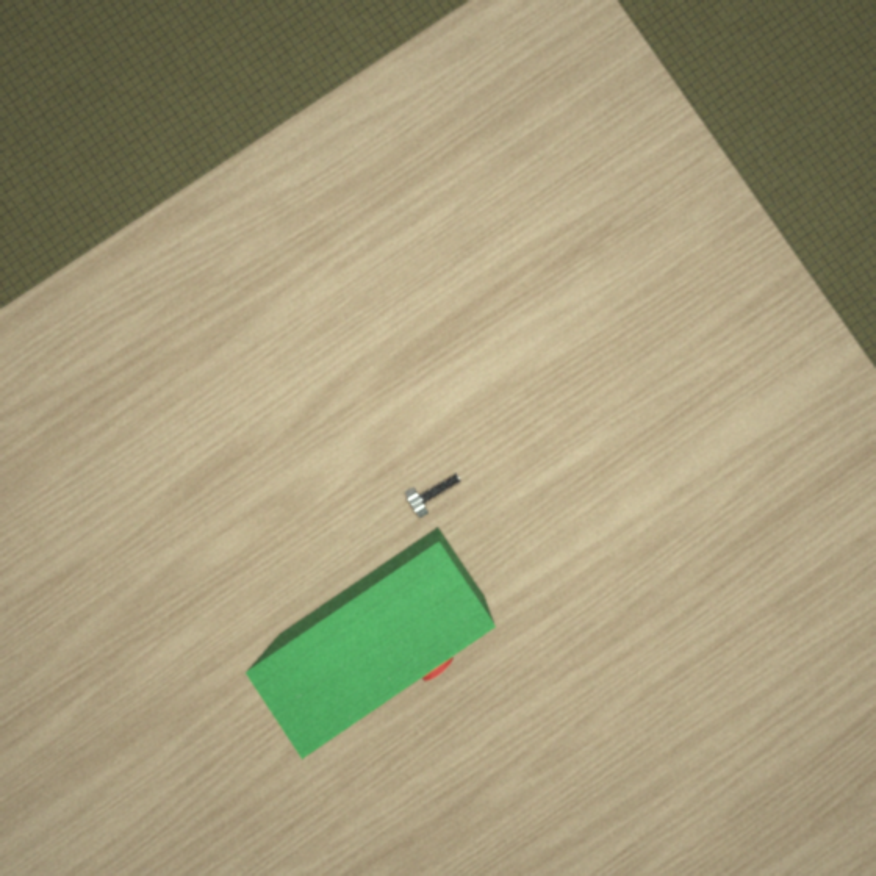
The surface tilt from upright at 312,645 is 90 degrees.
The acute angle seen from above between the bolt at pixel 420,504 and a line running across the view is 31 degrees.
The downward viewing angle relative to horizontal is 88 degrees.
